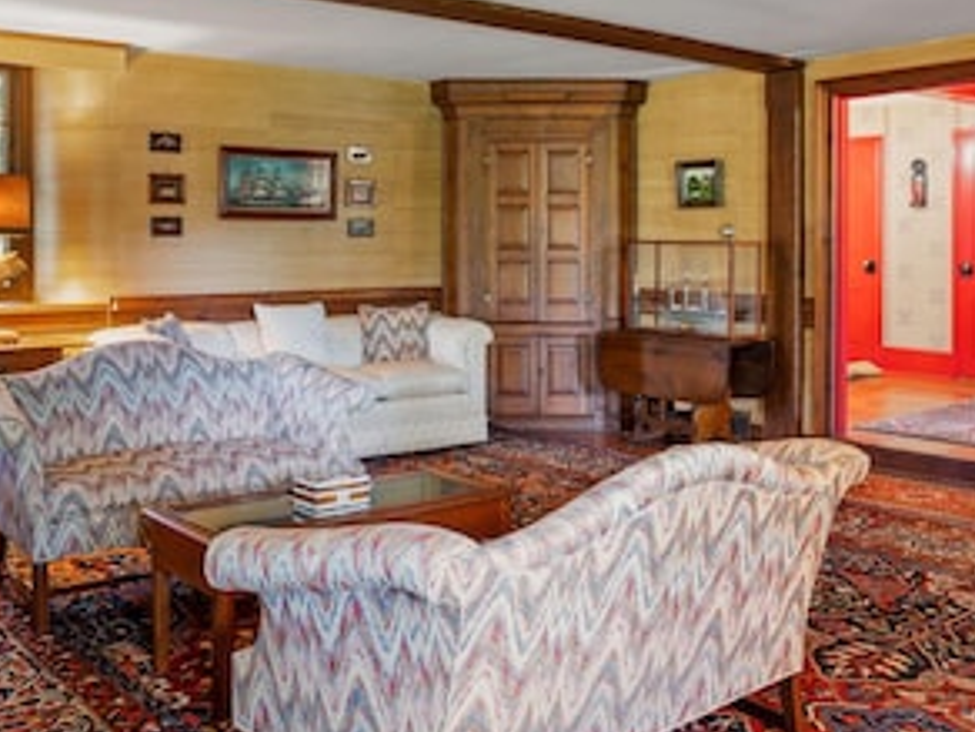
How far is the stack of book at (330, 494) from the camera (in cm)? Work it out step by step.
Endpoints: (290, 502), (371, 494)
True size ≈ 25.3 cm
Apparent size = sqrt((371 - 290)^2 + (502 - 494)^2) = 81 px
Focal length ≈ 1080 px
Distance = focal length * true size / apparent size = 1080 * 25.3 / 81 = 337.3 cm
